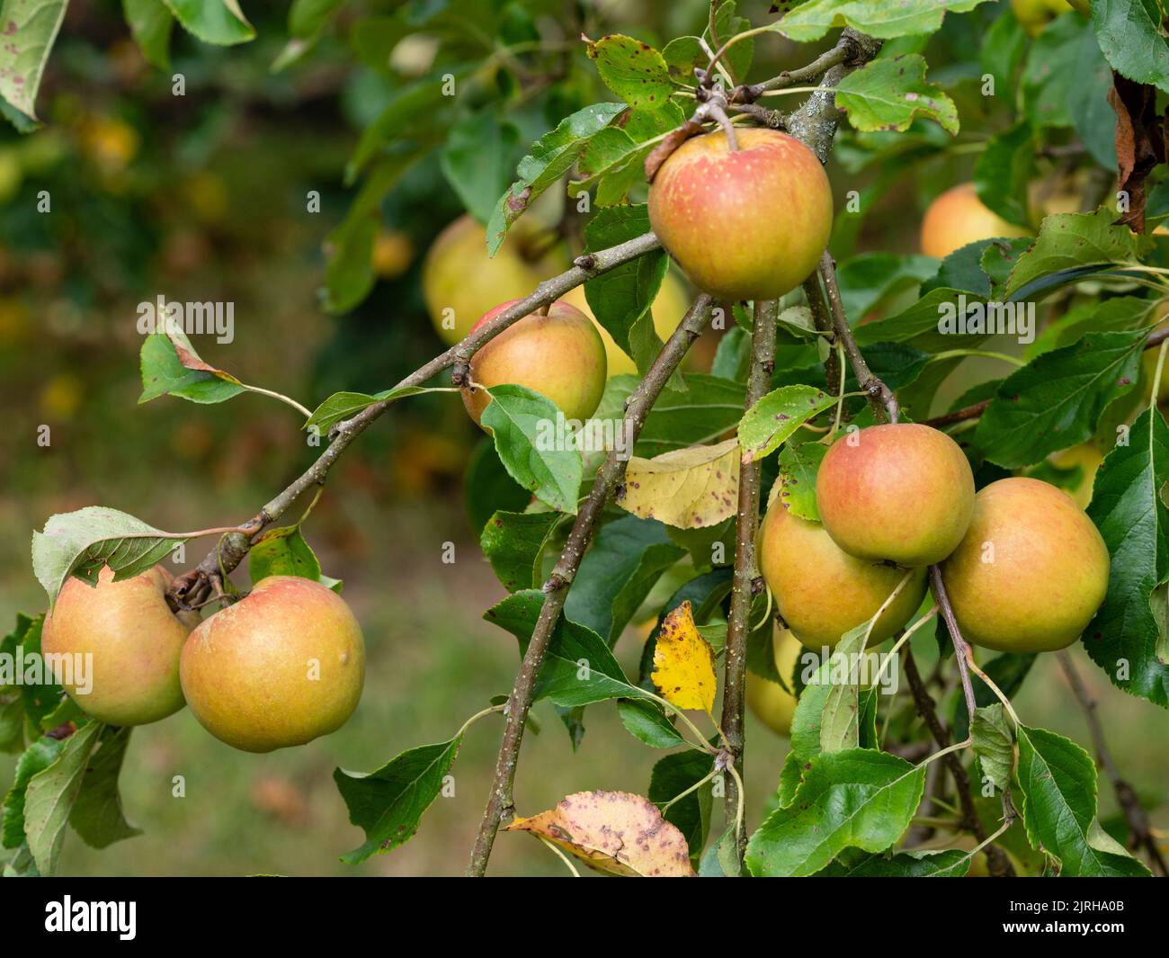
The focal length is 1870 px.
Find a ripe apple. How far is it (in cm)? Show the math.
Pixel: (276, 667)
Opposite edges: (191, 711), (355, 620)
Size in the image = sqrt((355 - 191)^2 + (711 - 620)^2) = 188 px
Actual size: about 7.6 cm
Depth = focal length * actual size / size in the image = 1870 * 7.6 / 188 = 75.6 cm
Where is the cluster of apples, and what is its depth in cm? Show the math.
Pixel: (916, 529)
Opposite edges: (762, 532), (1106, 564)
Size in the image = sqrt((1106 - 762)^2 + (564 - 532)^2) = 345 px
Actual size: about 13.1 cm
Depth = focal length * actual size / size in the image = 1870 * 13.1 / 345 = 71.0 cm
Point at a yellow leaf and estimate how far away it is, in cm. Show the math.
Pixel: (612, 834)
Opposite edges: (513, 822), (688, 855)
Size in the image = sqrt((688 - 513)^2 + (855 - 822)^2) = 178 px
Actual size: about 6.8 cm
Depth = focal length * actual size / size in the image = 1870 * 6.8 / 178 = 71.4 cm
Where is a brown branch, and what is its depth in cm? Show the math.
Pixel: (565, 579)
Opposite edges: (467, 869), (700, 299)
Size in the image = sqrt((700 - 467)^2 + (869 - 299)^2) = 616 px
Actual size: about 24.2 cm
Depth = focal length * actual size / size in the image = 1870 * 24.2 / 616 = 73.5 cm
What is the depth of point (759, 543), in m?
0.750
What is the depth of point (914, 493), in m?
0.677
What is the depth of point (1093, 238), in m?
0.756
